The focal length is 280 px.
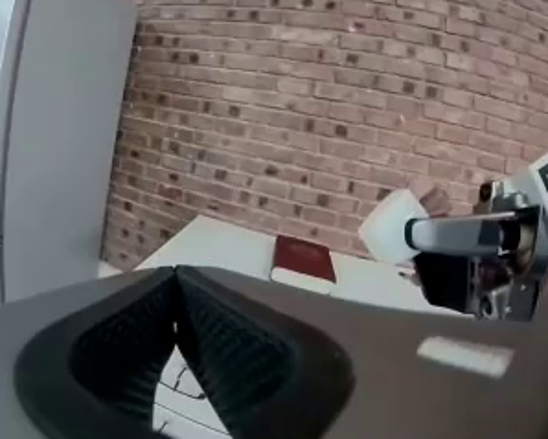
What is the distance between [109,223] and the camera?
1.103m

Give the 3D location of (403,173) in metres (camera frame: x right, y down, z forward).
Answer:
(0.442, -0.135, 0.962)

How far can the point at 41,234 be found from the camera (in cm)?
67.5

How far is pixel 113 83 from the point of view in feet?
2.517

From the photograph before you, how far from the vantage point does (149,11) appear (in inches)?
31.90

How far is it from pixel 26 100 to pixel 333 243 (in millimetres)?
1058

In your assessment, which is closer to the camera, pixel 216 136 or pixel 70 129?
pixel 70 129

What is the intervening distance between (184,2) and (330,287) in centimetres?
107.8

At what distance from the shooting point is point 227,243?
35.22 inches

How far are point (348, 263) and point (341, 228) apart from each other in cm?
11.9

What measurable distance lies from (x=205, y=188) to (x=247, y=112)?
32.2cm

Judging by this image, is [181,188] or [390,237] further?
[181,188]

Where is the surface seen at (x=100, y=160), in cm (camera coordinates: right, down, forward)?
(-62.1, -18.9, 85.8)

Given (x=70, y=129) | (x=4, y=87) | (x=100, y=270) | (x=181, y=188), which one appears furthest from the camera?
(x=100, y=270)

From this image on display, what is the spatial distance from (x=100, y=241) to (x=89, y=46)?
0.802 meters

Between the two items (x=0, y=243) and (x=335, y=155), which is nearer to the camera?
(x=0, y=243)

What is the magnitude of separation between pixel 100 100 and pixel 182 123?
0.322 m

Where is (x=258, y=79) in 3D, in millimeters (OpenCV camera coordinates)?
(-33, -474, 887)

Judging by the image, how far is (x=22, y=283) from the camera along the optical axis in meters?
0.658

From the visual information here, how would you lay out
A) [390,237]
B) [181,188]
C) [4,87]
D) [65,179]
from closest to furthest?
[390,237] → [4,87] → [65,179] → [181,188]

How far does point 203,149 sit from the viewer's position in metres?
0.972

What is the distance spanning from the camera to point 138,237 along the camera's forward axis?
3.637ft

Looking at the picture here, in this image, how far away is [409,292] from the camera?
91.1 cm
